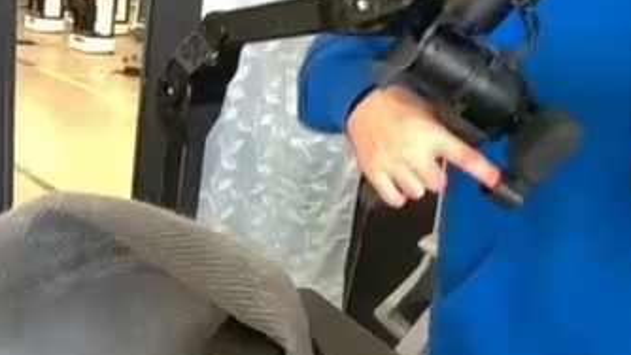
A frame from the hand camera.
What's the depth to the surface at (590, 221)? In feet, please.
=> 2
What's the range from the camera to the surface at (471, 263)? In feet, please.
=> 3
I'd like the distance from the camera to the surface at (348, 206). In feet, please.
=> 8
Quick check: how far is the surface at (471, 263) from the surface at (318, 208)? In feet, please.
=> 6
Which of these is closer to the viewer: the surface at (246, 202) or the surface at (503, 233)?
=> surface at (503, 233)
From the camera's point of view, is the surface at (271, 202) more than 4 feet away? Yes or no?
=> yes
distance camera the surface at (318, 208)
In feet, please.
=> 8
